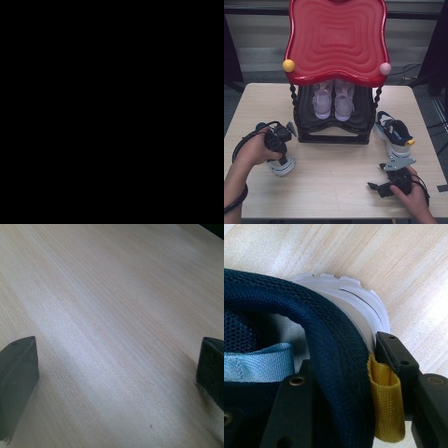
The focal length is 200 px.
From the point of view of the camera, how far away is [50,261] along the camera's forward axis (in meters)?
0.140

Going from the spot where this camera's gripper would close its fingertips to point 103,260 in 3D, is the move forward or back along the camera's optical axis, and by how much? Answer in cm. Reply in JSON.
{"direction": "forward", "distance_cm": 3.0}

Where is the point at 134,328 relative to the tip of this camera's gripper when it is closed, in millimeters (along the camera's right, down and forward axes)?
(11, -10, 4)

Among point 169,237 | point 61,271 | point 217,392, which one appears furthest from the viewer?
point 169,237

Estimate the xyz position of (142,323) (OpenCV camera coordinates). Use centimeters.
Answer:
(1.7, -0.7, 11.9)

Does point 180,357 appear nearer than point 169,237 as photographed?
Yes

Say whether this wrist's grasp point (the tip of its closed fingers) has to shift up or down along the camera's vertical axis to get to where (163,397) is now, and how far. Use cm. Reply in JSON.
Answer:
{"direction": "down", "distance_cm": 2.3}

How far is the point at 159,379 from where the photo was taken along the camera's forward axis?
0.103 meters

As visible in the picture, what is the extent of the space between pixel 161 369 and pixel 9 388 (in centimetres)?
7.2

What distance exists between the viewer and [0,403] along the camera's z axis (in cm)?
5.8

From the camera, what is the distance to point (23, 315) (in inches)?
4.64

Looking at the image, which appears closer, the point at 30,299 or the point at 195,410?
the point at 195,410

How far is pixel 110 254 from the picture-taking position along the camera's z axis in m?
0.146

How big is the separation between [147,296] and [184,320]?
0.088ft

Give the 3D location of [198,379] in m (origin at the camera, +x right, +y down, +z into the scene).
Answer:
(0.042, 0.021, 0.102)

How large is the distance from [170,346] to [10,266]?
118 mm

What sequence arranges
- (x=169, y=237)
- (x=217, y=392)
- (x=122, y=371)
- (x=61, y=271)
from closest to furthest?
(x=217, y=392), (x=122, y=371), (x=61, y=271), (x=169, y=237)

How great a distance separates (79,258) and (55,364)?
8.0 cm

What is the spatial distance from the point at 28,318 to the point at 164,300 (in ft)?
0.273

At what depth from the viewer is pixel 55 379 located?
10.1cm

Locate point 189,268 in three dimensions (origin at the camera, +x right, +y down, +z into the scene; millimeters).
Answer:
(52, -46, 142)

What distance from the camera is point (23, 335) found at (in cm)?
11.2

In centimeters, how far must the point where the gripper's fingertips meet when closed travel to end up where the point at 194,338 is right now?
4.4

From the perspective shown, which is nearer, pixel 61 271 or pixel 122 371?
pixel 122 371

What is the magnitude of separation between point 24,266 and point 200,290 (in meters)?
0.118

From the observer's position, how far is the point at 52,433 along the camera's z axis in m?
0.088

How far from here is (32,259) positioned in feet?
0.462
